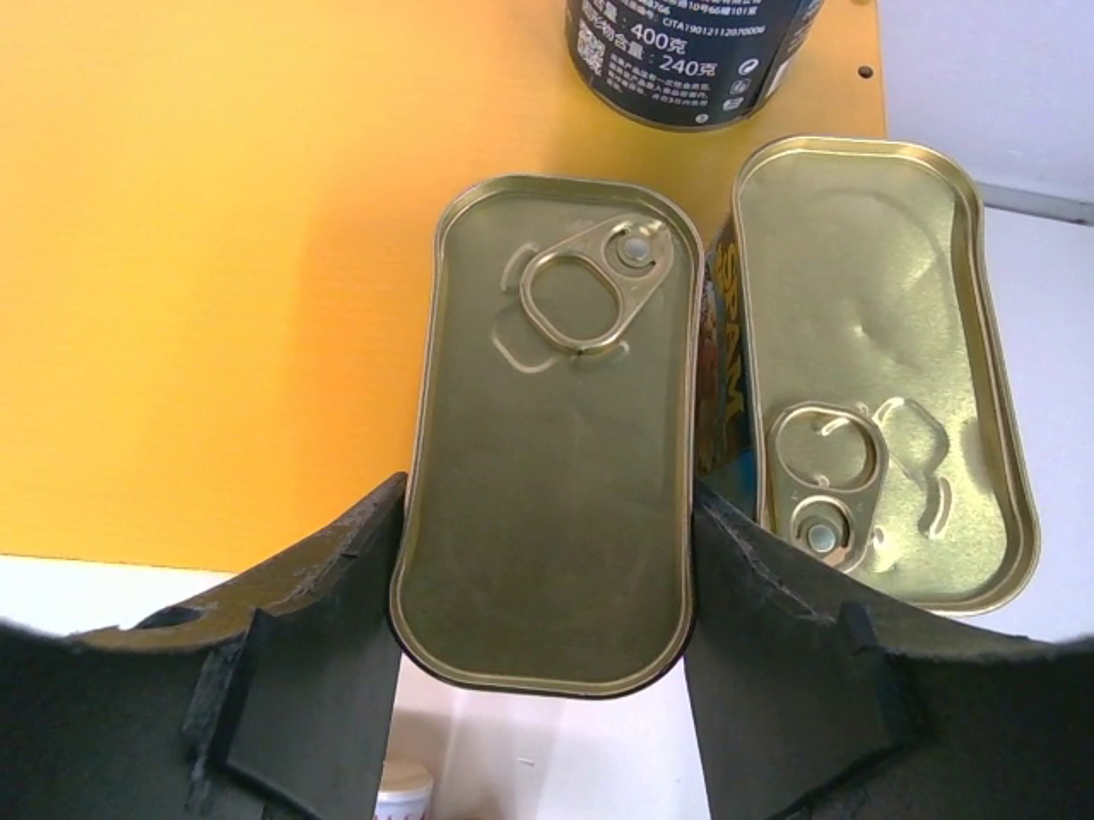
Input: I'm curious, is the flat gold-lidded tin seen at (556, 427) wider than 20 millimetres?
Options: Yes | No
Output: Yes
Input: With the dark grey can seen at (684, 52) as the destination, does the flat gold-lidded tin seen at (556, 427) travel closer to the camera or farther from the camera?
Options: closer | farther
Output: farther
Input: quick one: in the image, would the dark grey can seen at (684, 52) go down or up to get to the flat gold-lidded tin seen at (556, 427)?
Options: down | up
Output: down
